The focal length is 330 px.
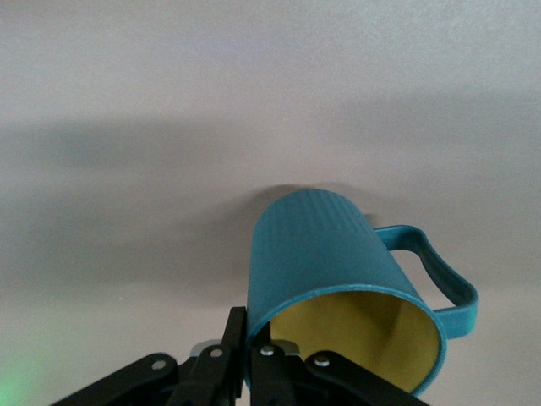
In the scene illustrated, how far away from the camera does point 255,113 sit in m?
0.220

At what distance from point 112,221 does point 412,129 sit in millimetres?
234

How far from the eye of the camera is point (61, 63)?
209 mm

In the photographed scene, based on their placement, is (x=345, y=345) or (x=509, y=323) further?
(x=509, y=323)

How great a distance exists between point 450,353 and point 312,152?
0.781 ft

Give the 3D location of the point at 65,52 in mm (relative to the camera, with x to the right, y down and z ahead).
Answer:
(-132, -97, 206)

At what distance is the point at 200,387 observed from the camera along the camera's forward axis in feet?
0.297

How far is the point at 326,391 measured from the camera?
10.2 centimetres

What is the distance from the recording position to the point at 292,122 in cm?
22.3

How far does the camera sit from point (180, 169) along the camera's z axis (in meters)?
0.238

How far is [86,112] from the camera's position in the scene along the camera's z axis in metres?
0.222

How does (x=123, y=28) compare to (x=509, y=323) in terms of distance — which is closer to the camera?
(x=123, y=28)

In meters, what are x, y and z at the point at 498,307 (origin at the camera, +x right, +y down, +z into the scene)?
(0.197, 0.090, 0.282)

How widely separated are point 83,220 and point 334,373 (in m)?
0.232

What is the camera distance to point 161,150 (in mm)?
232

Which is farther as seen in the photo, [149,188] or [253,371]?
[149,188]

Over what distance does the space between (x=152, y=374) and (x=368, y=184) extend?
188 millimetres

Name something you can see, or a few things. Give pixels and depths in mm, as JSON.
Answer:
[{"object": "teal cup", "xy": [321, 255], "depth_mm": 138}]
